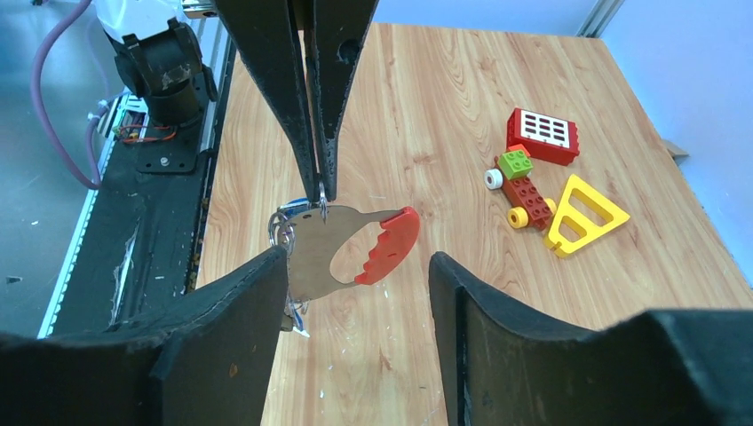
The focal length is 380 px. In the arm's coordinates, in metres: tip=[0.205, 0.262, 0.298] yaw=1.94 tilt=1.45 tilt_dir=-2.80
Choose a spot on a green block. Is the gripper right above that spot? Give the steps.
Green block: pixel (513, 163)
Going straight down, the gripper lands at: (324, 377)
Offset right in the image ≈ 0.228 m
Offset up in the image ≈ 0.257 m
Image right, in the arm's axes = (cos(yaw), sin(yaw)) = (cos(1.94), sin(1.94)) = (-0.361, 0.933)
Image up, in the arm's axes = (-sin(yaw), cos(yaw)) = (-0.933, -0.361)
Move = offset right * image right + offset up * image up = 0.228 * (-0.361, 0.933) + 0.257 * (-0.933, -0.361) = (-0.322, 0.120) m
Target = tip + move = (0.205, 0.262) + (-0.322, 0.120) = (-0.117, 0.382) m
Length of the move = sqrt((-0.322)^2 + 0.120^2) = 0.344 m
Lined up (within 0.02 m)? 0.344 >= 0.02, so no
